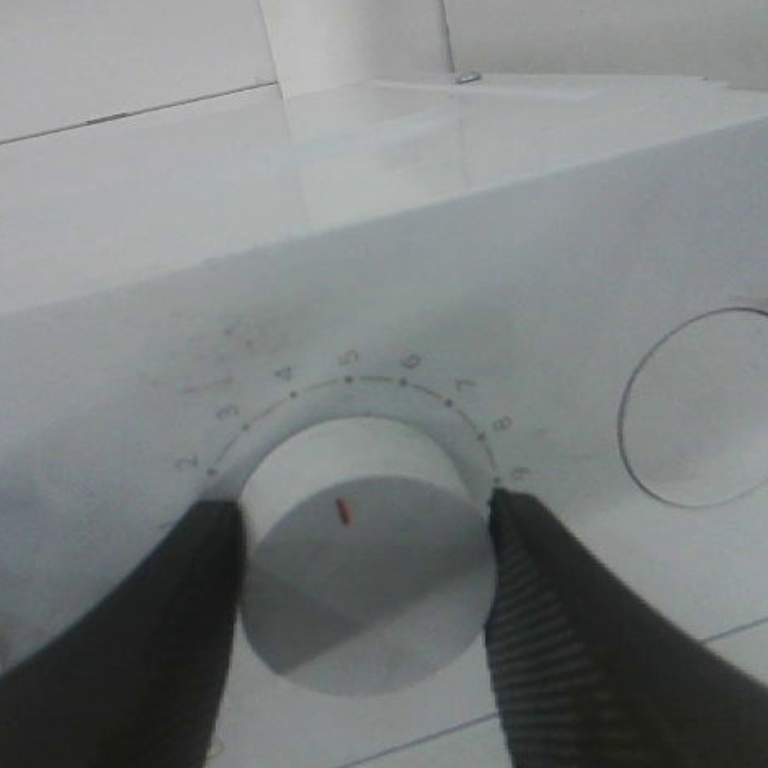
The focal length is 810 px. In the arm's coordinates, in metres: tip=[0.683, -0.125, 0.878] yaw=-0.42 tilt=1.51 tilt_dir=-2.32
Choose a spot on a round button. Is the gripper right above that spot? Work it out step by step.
Round button: at (718, 406)
Going straight down, the gripper lands at: (360, 555)
Offset right in the picture ≈ -0.009 m (as if seen from straight overhead; perspective puts the point's pixel right of the landing spot)
Offset up in the picture ≈ -0.011 m (as if seen from straight overhead; perspective puts the point's pixel above the landing spot)
Picture right, in the arm's axes = (cos(yaw), sin(yaw)) = (cos(-0.42), sin(-0.42)) = (0.913, -0.408)
Picture up, in the arm's axes = (-sin(yaw), cos(yaw)) = (0.408, 0.913)
Move = offset right × picture right + offset up × picture up = -0.009 × (0.913, -0.408) + (-0.011) × (0.408, 0.913) = (-0.013, -0.006) m
Goal = tip + move = (0.683, -0.125) + (-0.013, -0.006) = (0.670, -0.131) m
Length of the move = √((-0.013)² + (-0.006)²) = 0.014 m
Lined up (within 0.02 m)? 0.014 < 0.02, so yes
